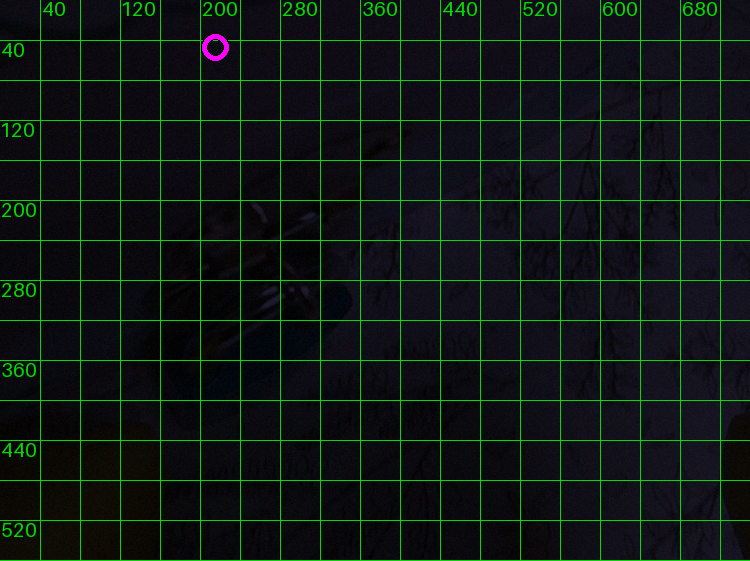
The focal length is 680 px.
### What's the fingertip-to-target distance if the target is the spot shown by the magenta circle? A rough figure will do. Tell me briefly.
The spot shown by the magenta circle is 0.07 meters away.

